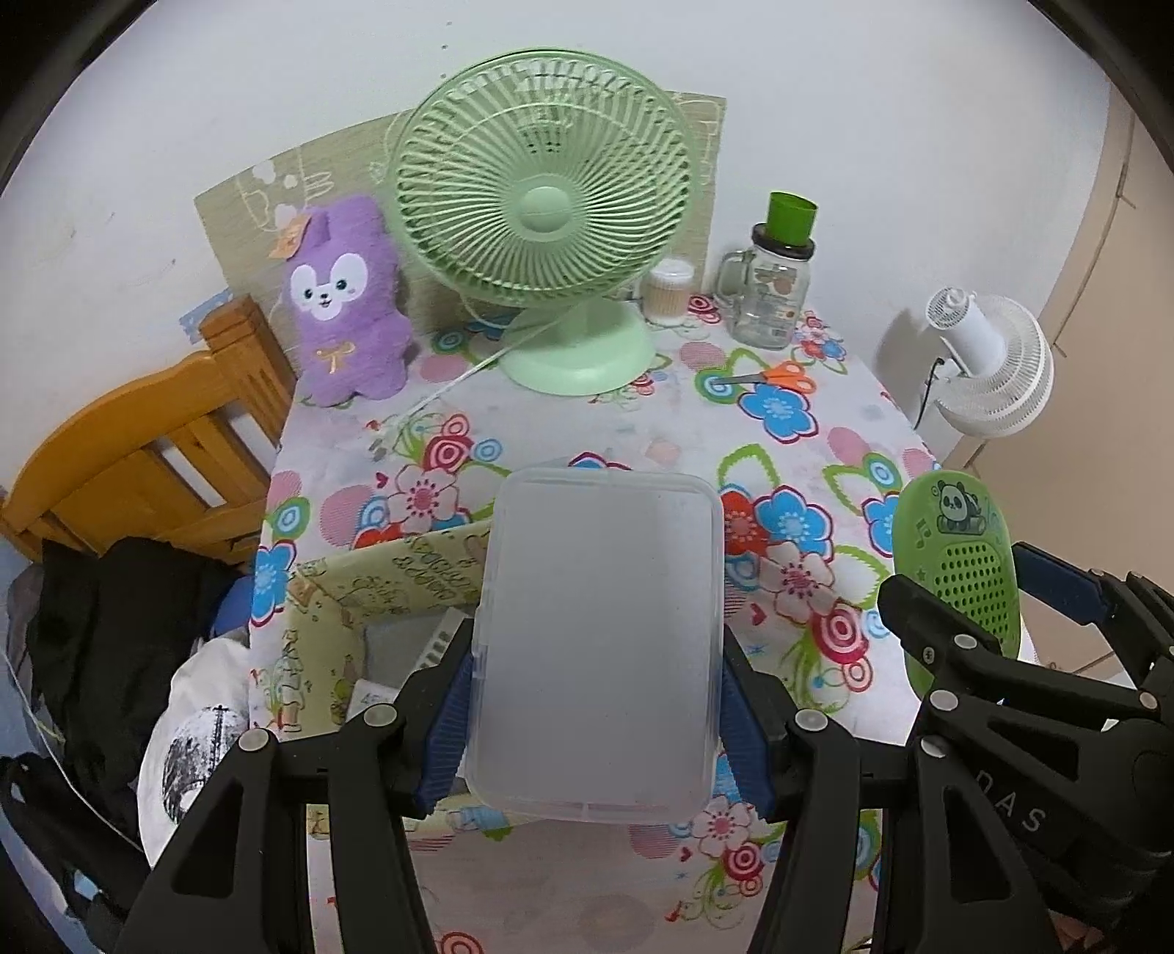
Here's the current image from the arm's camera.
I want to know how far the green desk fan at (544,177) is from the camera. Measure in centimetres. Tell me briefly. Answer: Depth: 22.0 cm.
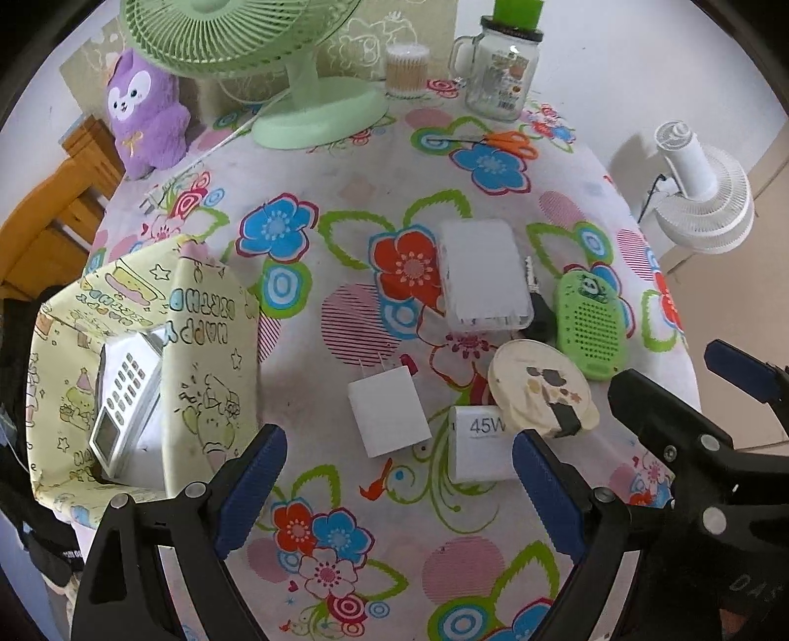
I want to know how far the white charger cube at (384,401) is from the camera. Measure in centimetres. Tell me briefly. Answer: Depth: 17.2 cm.
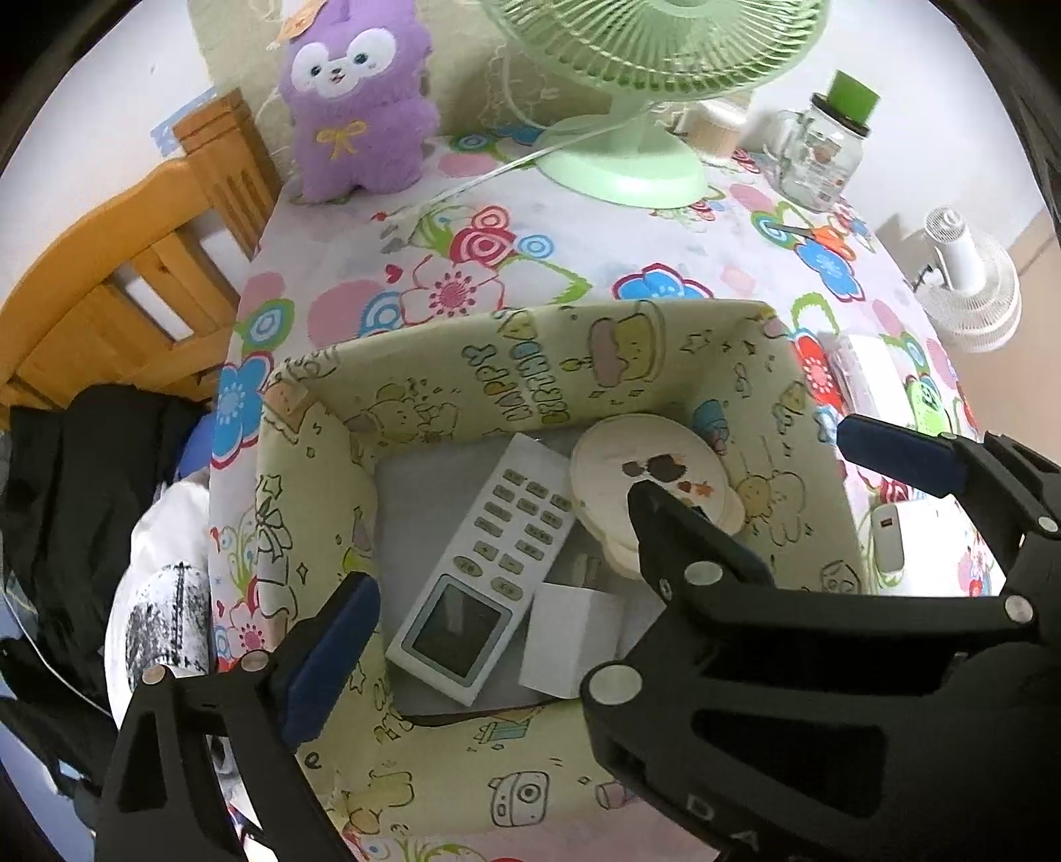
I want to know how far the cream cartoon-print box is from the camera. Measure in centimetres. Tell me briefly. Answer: Depth: 16.6 cm.
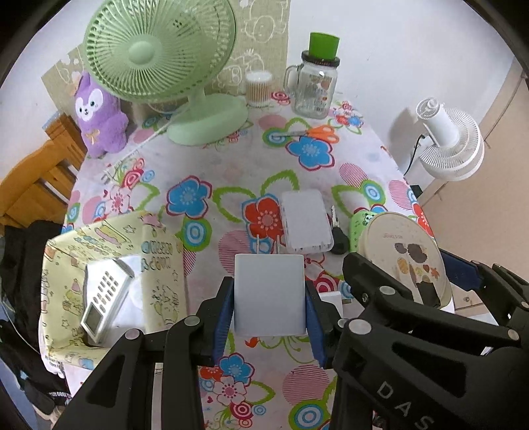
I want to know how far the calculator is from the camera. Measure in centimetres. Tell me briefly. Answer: Depth: 21.0 cm.
